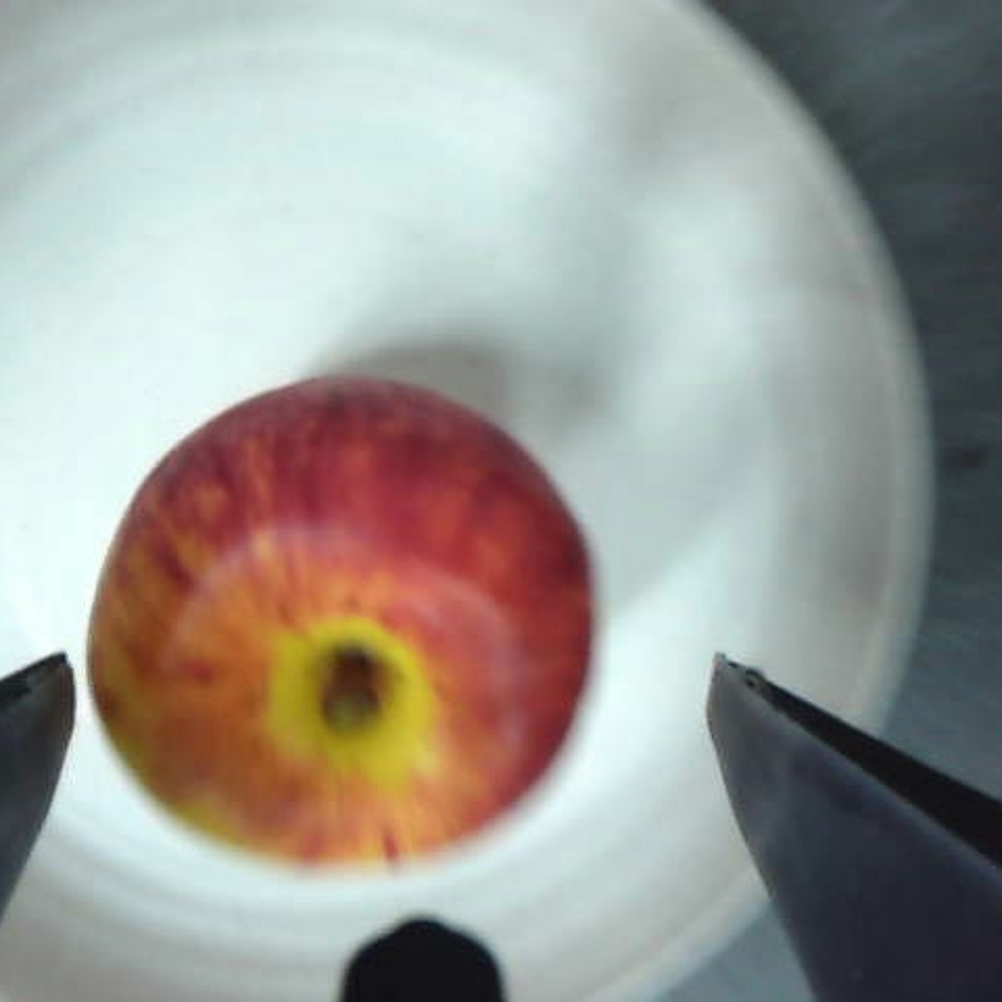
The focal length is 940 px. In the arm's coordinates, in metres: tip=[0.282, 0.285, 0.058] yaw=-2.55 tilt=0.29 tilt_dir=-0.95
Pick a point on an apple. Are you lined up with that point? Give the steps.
Apple: at (345, 618)
Where the gripper would land: (410, 679)
Gap right in the image ≈ -0.008 m
Gap up in the image ≈ 0.013 m
Image right, in the arm's axes = (cos(yaw), sin(yaw)) = (cos(-2.55), sin(-2.55)) = (-0.830, -0.558)
Image up, in the arm's axes = (-sin(yaw), cos(yaw)) = (0.558, -0.830)
Move = gap right * image right + gap up * image up = -0.008 * (-0.830, -0.558) + 0.013 * (0.558, -0.830) = (0.014, -0.006) m
Goal = tip + move = (0.282, 0.285) + (0.014, -0.006) = (0.296, 0.279) m
Length of the move = sqrt(0.014^2 + (-0.006)^2) = 0.015 m
Lined up (within 0.02 m)? 0.015 < 0.02, so yes
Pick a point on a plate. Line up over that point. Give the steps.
Plate: at (353, 188)
Where the gripper would land: (410, 679)
Gap right in the image ≈ -0.012 m
Gap up in the image ≈ 0.078 m
Image right, in the arm's axes = (cos(yaw), sin(yaw)) = (cos(-2.55), sin(-2.55)) = (-0.830, -0.558)
Image up, in the arm's axes = (-sin(yaw), cos(yaw)) = (0.558, -0.830)
Move = gap right * image right + gap up * image up = -0.012 * (-0.830, -0.558) + 0.078 * (0.558, -0.830) = (0.053, -0.058) m
Goal = tip + move = (0.282, 0.285) + (0.053, -0.058) = (0.335, 0.227) m
Length of the move = sqrt(0.053^2 + (-0.058)^2) = 0.079 m
Lined up before moving (within 0.02 m)? 0.079 >= 0.02, so no
